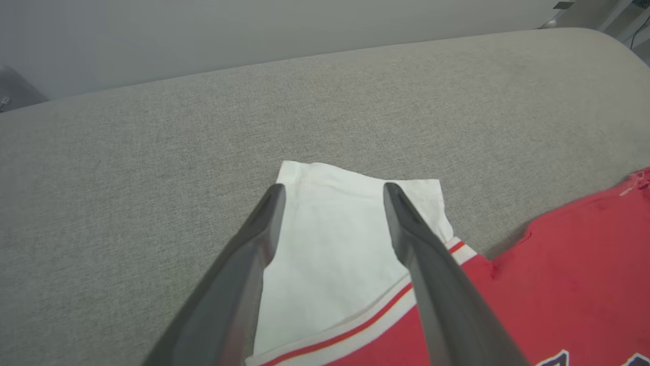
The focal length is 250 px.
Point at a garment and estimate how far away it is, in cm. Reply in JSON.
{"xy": [335, 267], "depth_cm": 16.5}
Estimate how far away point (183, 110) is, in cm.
21.1
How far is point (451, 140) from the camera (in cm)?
23.0
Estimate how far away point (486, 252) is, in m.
0.187
